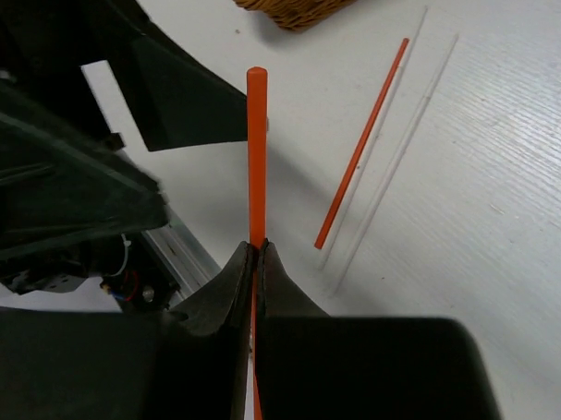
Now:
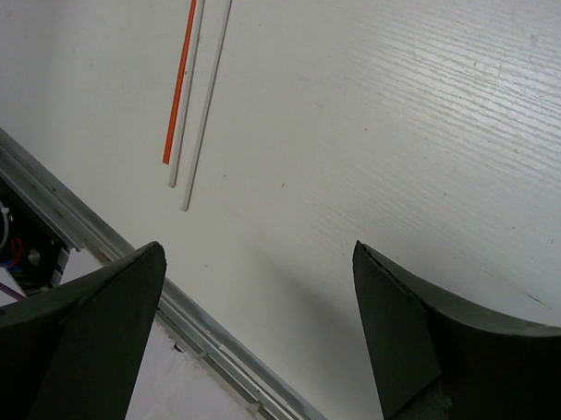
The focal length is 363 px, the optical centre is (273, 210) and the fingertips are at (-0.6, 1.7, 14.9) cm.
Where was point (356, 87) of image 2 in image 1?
out of view
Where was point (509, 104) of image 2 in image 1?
out of view
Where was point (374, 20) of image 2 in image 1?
out of view
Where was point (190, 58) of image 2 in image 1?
[365, 154]
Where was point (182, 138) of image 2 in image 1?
[340, 229]
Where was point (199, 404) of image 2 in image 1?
out of view
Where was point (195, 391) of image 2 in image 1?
out of view
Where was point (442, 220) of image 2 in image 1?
out of view
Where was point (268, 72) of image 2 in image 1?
[456, 192]
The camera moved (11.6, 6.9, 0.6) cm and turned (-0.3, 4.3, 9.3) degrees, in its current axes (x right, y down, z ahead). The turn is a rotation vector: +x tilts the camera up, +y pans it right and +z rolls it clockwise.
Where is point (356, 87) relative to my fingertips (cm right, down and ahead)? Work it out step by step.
Match in image 1: out of view, so can't triangulate
Estimated depth ≈ 24.2 cm
Right of the camera = (x - centre x) × depth / focal length = (356 - 273) × 24.2 / 363 = 5.5 cm
Down from the camera = (y - centre y) × depth / focal length = (87 - 210) × 24.2 / 363 = -8.2 cm
Offset = (right, down, depth) - fingertips = (5.5, -8.2, 24.2) - (-0.6, 1.7, 14.9) = (6.1, -9.9, 9.3) cm
Between the fingers? no
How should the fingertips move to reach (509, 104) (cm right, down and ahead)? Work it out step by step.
Match in image 1: out of view, so can't triangulate
Estimated depth ≈ 20.2 cm
Right of the camera ≈ 13.3 cm
Down from the camera ≈ -6.0 cm
Offset = (right, down, depth) - fingertips = (13.3, -6.0, 20.2) - (-0.6, 1.7, 14.9) = (13.9, -7.7, 5.3) cm
Between the fingers? no
